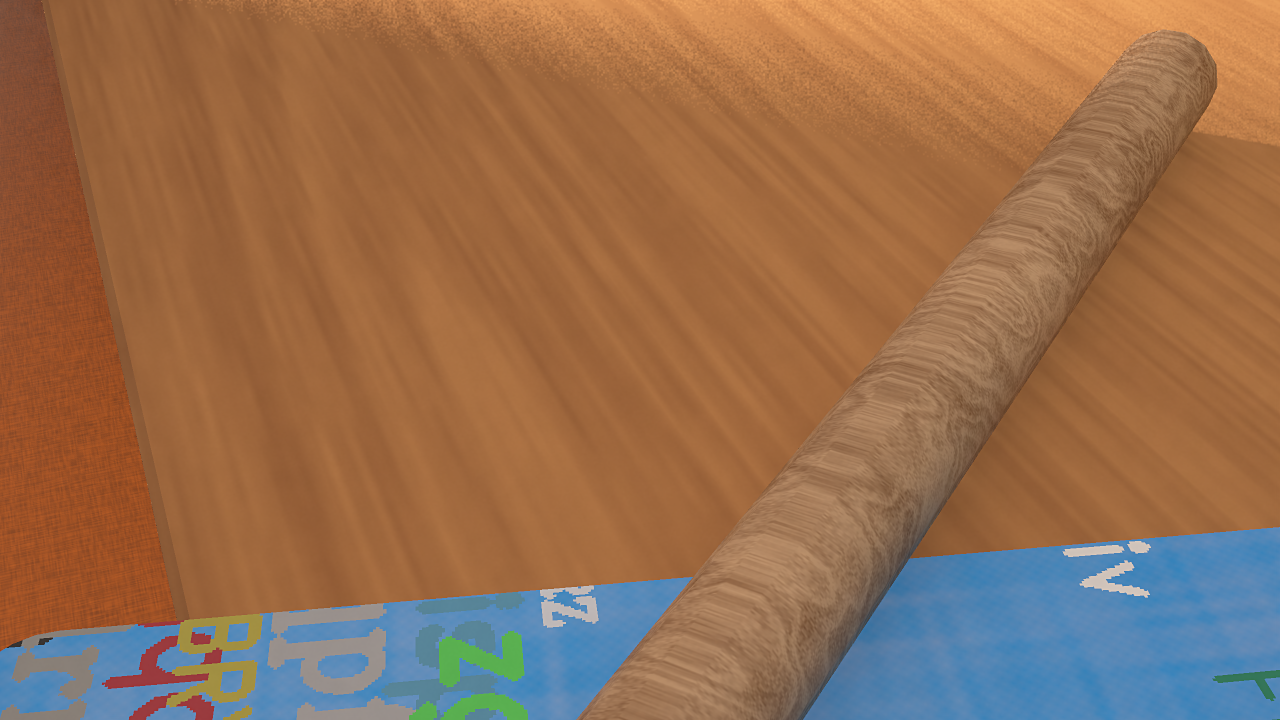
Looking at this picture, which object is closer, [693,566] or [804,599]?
[804,599]

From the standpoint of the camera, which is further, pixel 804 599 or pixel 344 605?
pixel 344 605

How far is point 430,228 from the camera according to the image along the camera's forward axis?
0.379m

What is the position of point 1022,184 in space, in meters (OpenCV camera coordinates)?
(0.080, -0.037, 0.342)

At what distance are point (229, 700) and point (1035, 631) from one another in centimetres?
12.6

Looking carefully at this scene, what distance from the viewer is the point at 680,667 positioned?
218mm

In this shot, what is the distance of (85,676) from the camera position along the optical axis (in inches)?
10.02

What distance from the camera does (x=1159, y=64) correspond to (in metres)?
0.389

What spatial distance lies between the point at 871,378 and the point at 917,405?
0.038 ft

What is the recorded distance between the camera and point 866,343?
1.099ft

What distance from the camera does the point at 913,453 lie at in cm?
26.3

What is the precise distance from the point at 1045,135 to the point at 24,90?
225.5 cm

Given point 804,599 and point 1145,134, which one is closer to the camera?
point 804,599

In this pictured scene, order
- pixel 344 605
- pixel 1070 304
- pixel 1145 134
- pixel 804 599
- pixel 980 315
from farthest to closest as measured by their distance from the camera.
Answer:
pixel 1145 134
pixel 1070 304
pixel 980 315
pixel 344 605
pixel 804 599

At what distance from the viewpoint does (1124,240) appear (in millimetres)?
371

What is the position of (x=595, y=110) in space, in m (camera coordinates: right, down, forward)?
(-0.012, -0.066, 0.434)

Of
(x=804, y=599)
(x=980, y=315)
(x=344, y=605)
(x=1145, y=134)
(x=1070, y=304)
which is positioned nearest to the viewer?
(x=804, y=599)

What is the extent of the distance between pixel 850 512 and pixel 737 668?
0.038 m

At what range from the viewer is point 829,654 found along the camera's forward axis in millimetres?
235

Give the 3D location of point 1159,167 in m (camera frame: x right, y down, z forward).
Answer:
(0.117, -0.043, 0.368)

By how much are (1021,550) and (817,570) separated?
5.6 centimetres

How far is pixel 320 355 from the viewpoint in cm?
33.3

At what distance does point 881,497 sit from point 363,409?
0.112 meters
